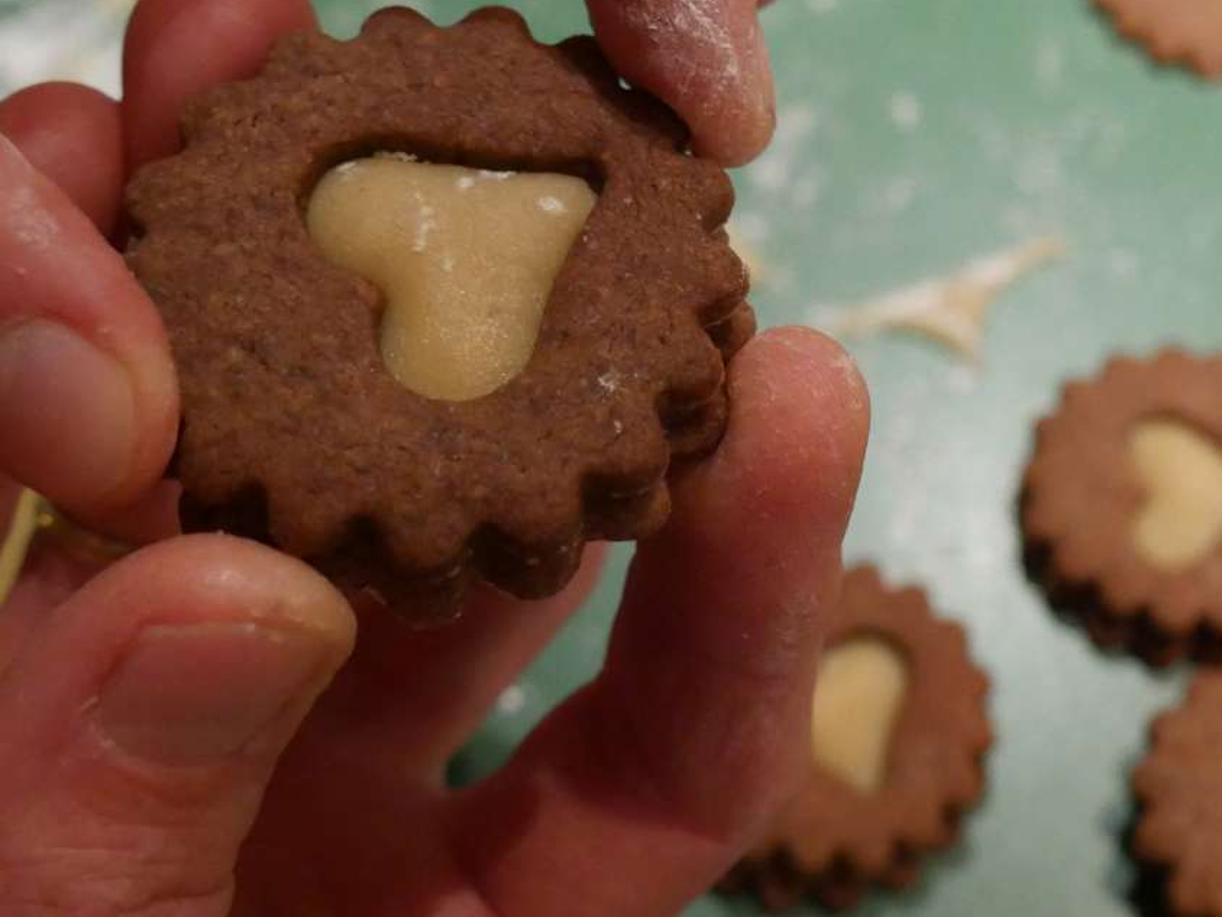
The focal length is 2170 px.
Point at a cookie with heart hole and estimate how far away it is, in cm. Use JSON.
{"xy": [440, 304], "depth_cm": 16.9}
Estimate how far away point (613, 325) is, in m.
0.168
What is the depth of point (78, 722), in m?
0.153
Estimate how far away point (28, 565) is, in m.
0.211
